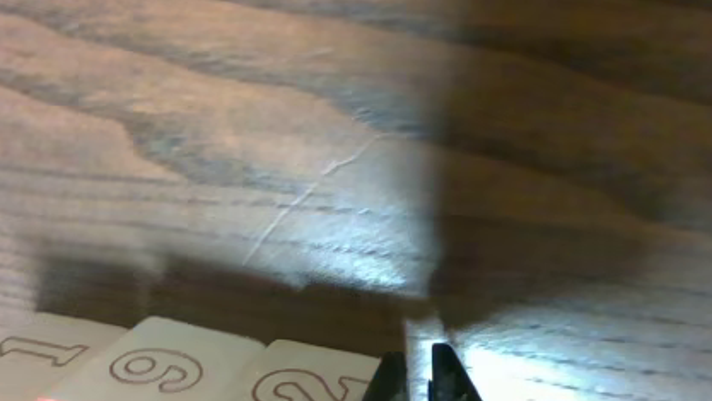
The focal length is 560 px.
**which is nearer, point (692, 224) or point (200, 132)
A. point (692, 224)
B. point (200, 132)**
A

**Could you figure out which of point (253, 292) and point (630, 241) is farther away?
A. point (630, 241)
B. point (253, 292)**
B

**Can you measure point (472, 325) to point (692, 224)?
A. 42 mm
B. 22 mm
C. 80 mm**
A

